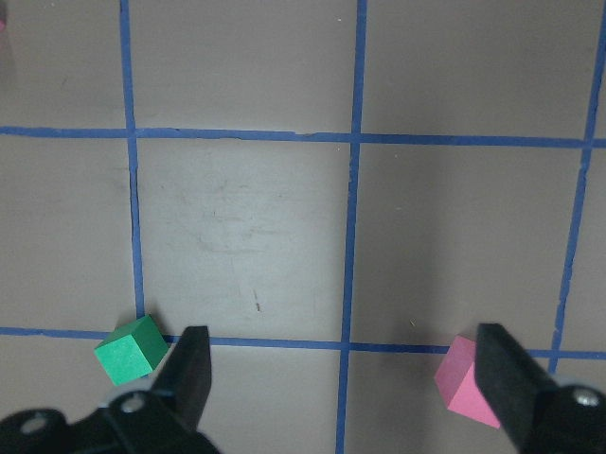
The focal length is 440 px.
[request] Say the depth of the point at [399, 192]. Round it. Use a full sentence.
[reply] Measured from the camera, the point at [399, 192] is 47 centimetres away.
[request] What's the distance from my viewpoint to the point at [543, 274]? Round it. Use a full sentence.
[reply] The distance from the camera to the point at [543, 274] is 49 centimetres.
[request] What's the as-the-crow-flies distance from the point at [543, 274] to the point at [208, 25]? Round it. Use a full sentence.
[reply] The actual distance between the point at [543, 274] and the point at [208, 25] is close to 44 centimetres.
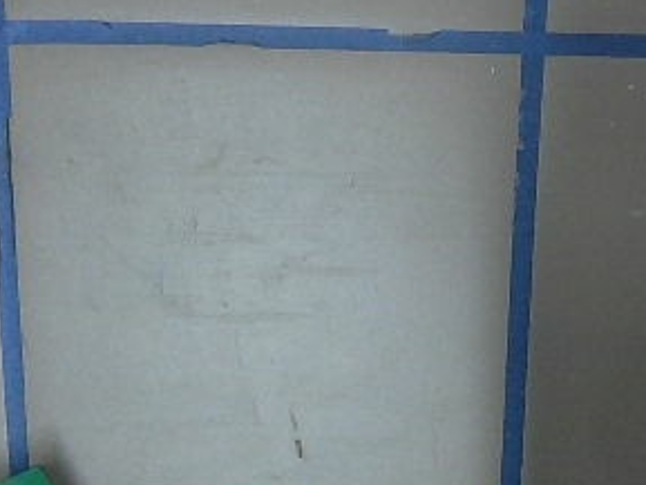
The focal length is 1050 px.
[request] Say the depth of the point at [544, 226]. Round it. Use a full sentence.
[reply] Measured from the camera, the point at [544, 226] is 46 centimetres away.
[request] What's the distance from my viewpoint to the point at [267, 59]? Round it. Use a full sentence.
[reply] The distance from the camera to the point at [267, 59] is 47 centimetres.
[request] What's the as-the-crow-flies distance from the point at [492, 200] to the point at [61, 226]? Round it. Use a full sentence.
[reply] The actual distance between the point at [492, 200] and the point at [61, 226] is close to 20 centimetres.
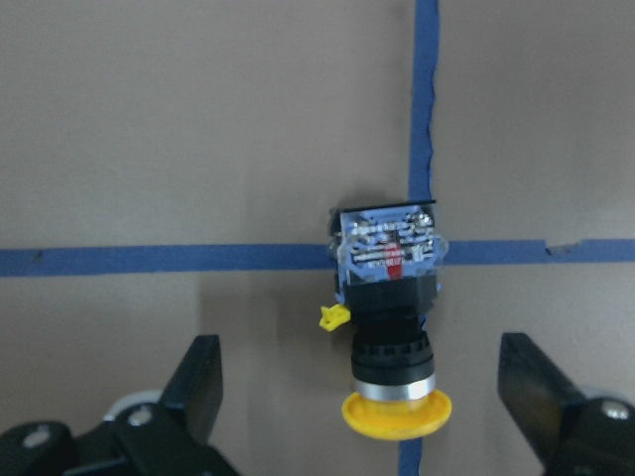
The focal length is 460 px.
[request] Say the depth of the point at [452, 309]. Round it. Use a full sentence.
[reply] Measured from the camera, the point at [452, 309] is 19 centimetres away.
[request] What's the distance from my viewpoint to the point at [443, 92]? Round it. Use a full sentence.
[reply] The distance from the camera to the point at [443, 92] is 18 centimetres.
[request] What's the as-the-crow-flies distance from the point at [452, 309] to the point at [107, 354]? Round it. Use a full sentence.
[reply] The actual distance between the point at [452, 309] and the point at [107, 354] is close to 13 centimetres.
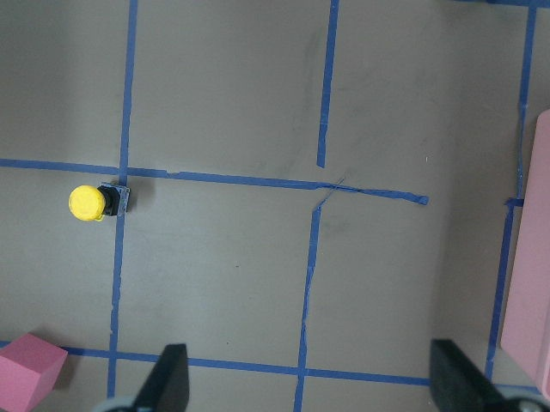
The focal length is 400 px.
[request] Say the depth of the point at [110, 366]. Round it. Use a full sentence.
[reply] Measured from the camera, the point at [110, 366] is 51 centimetres away.
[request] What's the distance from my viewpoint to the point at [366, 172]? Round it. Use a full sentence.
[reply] The distance from the camera to the point at [366, 172] is 49 centimetres.
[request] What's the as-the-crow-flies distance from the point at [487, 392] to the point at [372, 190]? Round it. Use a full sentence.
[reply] The actual distance between the point at [487, 392] and the point at [372, 190] is close to 39 centimetres.
